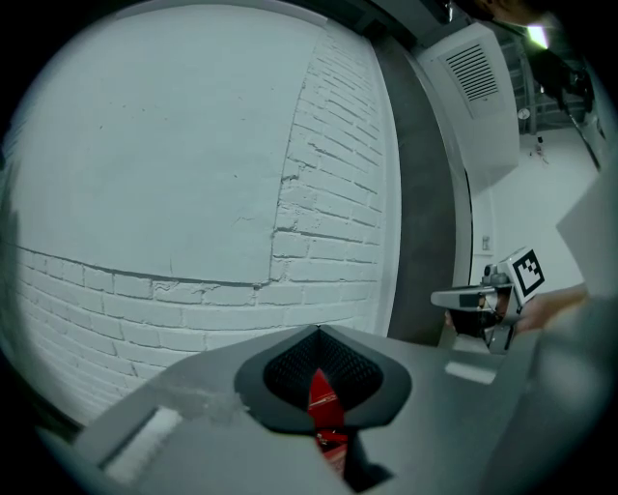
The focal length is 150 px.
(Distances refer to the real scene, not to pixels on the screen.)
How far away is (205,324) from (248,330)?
0.339 feet

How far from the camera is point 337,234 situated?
16.16 inches

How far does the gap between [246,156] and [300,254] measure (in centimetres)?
27.5

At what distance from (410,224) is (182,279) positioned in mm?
687

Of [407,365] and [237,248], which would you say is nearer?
[407,365]

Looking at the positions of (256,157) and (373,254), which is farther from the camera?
(373,254)

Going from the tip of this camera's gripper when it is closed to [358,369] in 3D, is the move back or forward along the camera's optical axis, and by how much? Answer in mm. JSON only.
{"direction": "back", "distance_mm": 48}

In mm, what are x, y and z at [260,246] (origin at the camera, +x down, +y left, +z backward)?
(-8, 113, -319)

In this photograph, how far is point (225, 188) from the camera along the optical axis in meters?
0.279

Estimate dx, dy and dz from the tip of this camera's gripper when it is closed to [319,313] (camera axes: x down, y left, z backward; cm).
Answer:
(12.9, -1.7, -28.5)

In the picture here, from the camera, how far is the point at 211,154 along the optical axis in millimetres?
259

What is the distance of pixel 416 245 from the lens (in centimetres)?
43.8

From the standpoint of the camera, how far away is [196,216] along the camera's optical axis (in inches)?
10.12

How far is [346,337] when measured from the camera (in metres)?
0.085

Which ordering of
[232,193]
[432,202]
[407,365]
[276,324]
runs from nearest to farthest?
[407,365], [232,193], [276,324], [432,202]

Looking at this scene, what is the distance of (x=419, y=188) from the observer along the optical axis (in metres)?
0.431

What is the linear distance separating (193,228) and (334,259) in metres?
0.356

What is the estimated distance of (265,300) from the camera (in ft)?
1.084

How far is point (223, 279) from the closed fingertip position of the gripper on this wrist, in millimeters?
265

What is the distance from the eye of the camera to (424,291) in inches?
15.62

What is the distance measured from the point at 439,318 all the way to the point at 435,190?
412 millimetres

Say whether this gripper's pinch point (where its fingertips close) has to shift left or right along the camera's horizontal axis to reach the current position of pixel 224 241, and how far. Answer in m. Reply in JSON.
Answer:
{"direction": "left", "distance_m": 0.192}

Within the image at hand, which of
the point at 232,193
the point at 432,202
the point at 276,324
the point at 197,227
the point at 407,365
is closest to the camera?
the point at 407,365

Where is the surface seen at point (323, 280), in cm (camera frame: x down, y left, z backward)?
(8.6, -3.4, -39.6)

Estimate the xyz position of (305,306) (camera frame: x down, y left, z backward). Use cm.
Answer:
(15.4, 1.3, -37.7)

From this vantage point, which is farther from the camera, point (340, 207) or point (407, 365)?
point (340, 207)

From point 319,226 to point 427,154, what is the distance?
498mm
